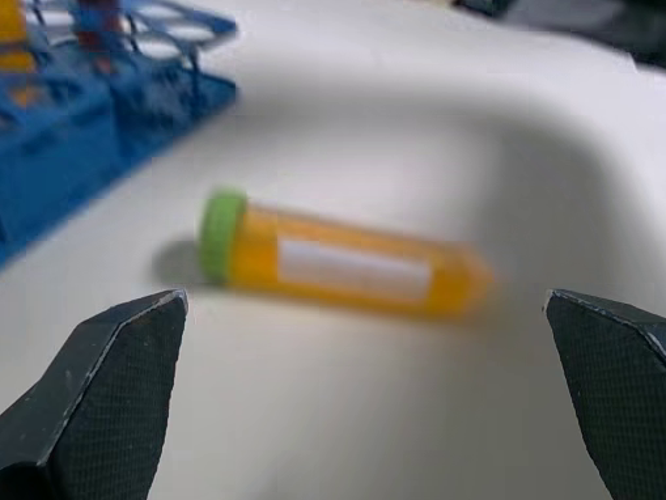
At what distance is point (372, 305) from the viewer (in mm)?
203

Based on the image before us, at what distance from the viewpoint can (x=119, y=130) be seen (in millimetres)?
244

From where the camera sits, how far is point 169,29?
11.63 inches

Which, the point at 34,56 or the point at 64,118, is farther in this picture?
the point at 34,56

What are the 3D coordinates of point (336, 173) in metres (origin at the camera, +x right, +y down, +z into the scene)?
(0.002, -0.041, 0.278)

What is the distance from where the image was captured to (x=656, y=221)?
0.286 m

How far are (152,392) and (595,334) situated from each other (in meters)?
0.073

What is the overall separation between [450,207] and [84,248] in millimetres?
173

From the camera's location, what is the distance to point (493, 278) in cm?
22.7

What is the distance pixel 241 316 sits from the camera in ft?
0.624

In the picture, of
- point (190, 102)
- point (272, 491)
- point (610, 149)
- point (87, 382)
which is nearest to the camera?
point (87, 382)

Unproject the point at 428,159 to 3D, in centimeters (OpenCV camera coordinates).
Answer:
(5.6, -5.3, 30.5)

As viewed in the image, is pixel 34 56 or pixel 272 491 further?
pixel 34 56

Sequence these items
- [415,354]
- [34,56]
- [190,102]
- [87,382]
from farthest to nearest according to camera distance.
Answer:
[190,102] → [34,56] → [415,354] → [87,382]

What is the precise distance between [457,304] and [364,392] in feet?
0.176

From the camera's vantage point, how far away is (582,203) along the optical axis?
11.46 inches

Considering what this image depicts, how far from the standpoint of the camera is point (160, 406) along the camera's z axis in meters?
0.084

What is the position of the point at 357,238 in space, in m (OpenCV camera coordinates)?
(0.009, -0.004, 0.196)

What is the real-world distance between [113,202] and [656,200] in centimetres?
29.9

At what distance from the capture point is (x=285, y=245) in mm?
189

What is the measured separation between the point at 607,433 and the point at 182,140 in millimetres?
256

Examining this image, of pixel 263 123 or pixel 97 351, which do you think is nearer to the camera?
pixel 97 351
